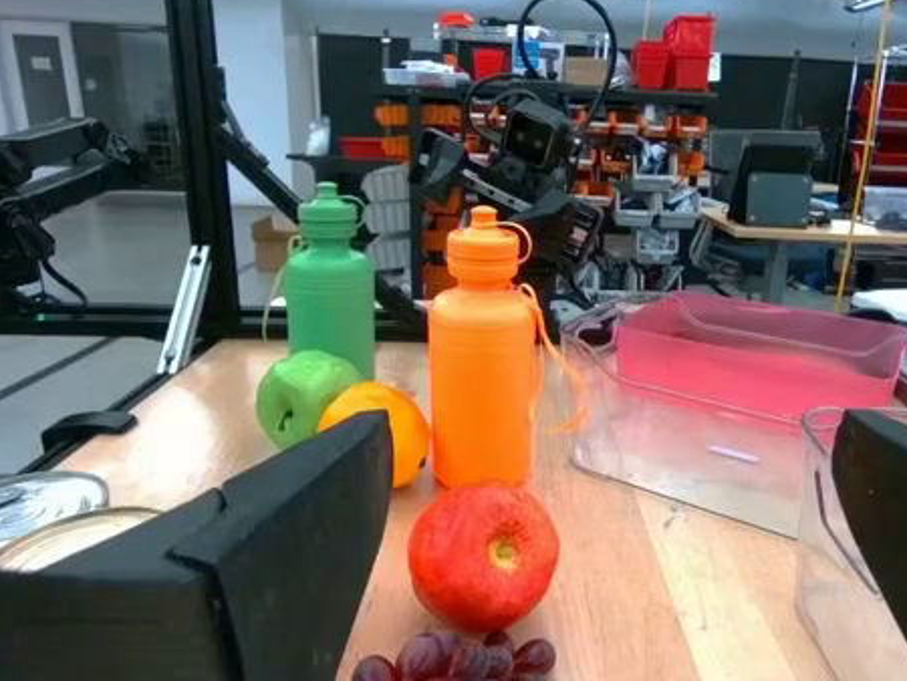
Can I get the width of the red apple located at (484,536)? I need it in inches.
2.8 in

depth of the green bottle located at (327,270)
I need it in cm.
50.2 cm

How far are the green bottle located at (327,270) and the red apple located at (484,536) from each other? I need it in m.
0.282 m

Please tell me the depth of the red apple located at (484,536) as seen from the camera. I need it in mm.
305 mm

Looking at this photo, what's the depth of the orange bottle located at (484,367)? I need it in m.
0.402 m

